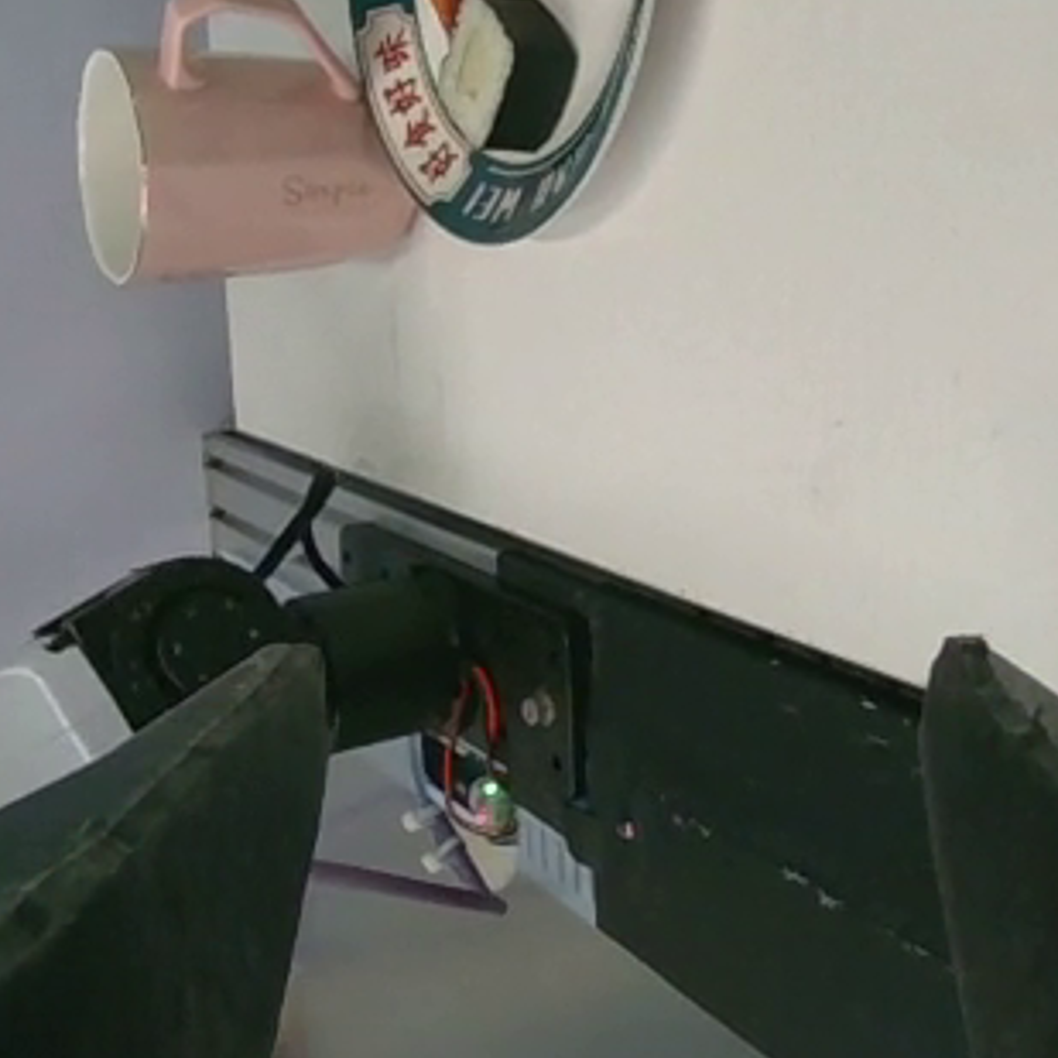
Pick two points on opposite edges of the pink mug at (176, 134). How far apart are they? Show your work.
Physical size: about 10.5 cm
Opposite edges: (79, 148), (356, 109)
Apparent size = sqrt((356 - 79)^2 + (148 - 109)^2) = 280 px
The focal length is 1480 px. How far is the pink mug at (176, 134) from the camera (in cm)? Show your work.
Depth = focal length * physical size / apparent size = 1480 * 10.5 / 280 = 55.5 cm
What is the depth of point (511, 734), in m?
0.555
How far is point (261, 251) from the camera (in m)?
0.530
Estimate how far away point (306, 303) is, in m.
0.681
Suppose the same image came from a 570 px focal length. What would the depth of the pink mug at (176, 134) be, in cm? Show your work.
Depth = focal length * physical size / apparent size = 570 * 10.5 / 280 = 21.4 cm
